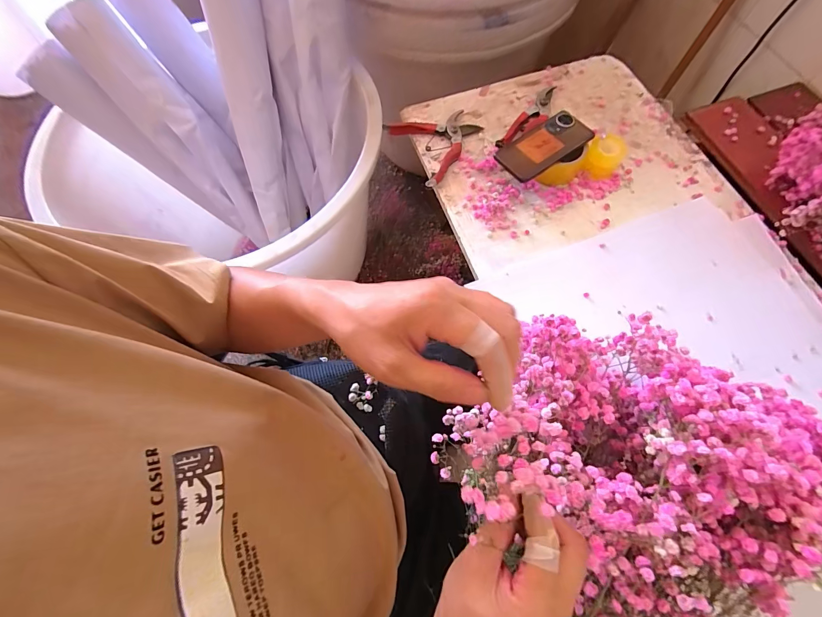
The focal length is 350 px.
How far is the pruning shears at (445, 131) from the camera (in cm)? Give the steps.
Edge pixels: (384, 124), (433, 187)
Real size across the view ≈ 14.5 cm
Apparent size = √((433 - 384)² + (187 - 124)²) = 80 px
Distance from the camera = focal length × real size / apparent size = 350 × 14.5 / 80 = 63.4 cm
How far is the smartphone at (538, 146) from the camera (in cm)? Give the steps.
Edge pixels: (505, 169), (582, 123)
Real size across the view ≈ 14.8 cm
Apparent size = √((582 - 505)² + (169 - 123)²) = 90 px
Distance from the camera = focal length × real size / apparent size = 350 × 14.8 / 90 = 57.6 cm
